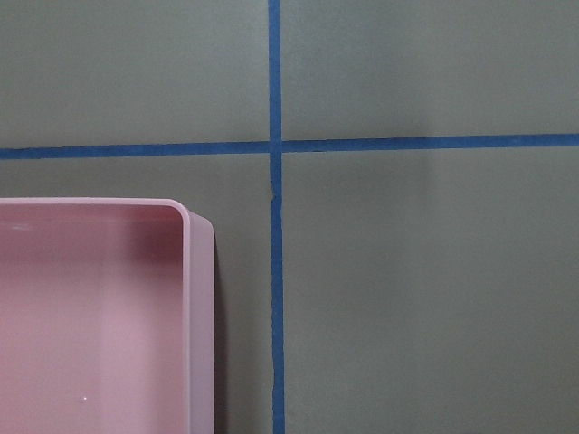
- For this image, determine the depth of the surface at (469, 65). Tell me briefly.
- About 35.7 cm.
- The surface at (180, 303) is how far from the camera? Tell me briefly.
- Maybe 35.9 cm.
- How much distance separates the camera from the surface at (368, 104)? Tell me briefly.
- 36.0 cm, roughly.
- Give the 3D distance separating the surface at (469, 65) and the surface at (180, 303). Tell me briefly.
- Approximately 32.1 cm.
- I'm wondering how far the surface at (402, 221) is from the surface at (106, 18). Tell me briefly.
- ~31.7 cm
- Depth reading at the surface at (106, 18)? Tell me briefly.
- I'd say 37.4 cm.
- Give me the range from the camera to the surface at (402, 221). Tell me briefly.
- About 35.7 cm.
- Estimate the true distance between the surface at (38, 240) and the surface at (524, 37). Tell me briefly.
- I'd say 45.5 cm.
